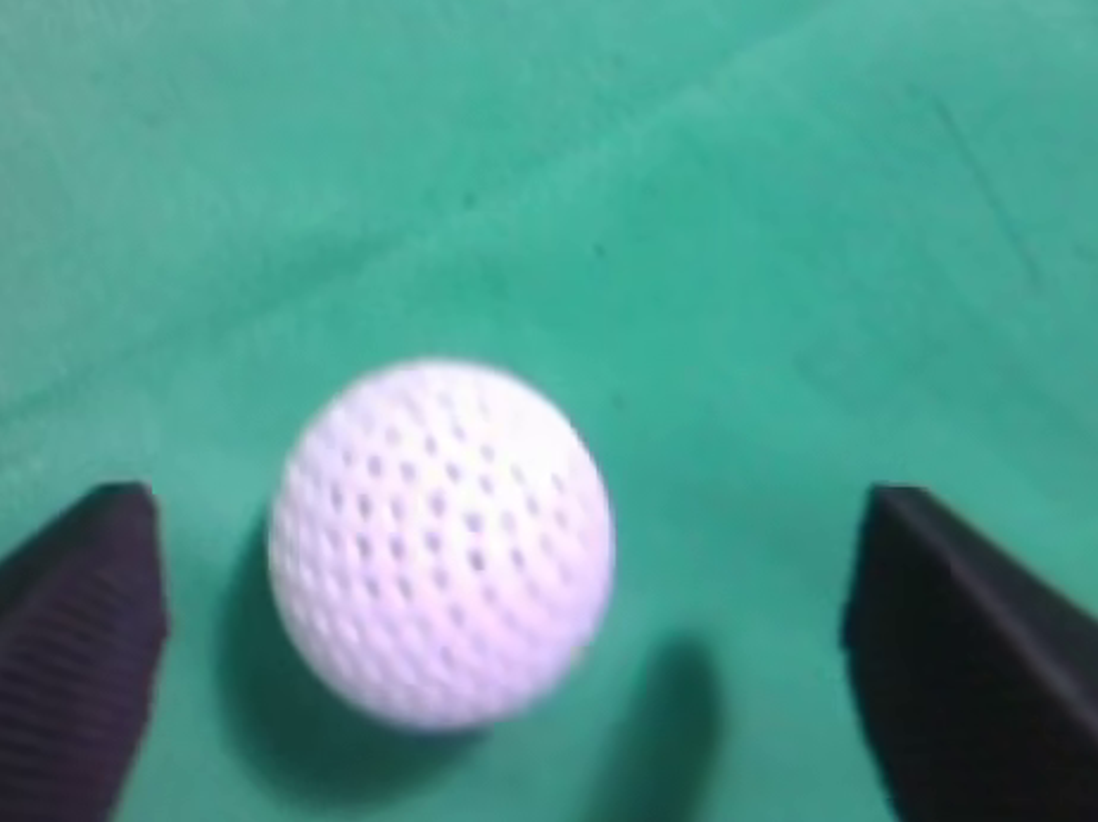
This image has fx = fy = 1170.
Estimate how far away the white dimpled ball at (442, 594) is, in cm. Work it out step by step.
Real size ≈ 4.0 cm
Opposite edges: (442, 362), (442, 730)
Apparent size = 730 - 362 = 368 px
Depth = focal length · real size / apparent size = 1170 · 4.0 / 368 = 12.7 cm
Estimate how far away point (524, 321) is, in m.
0.159
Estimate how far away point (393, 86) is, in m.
0.155
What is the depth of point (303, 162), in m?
0.156
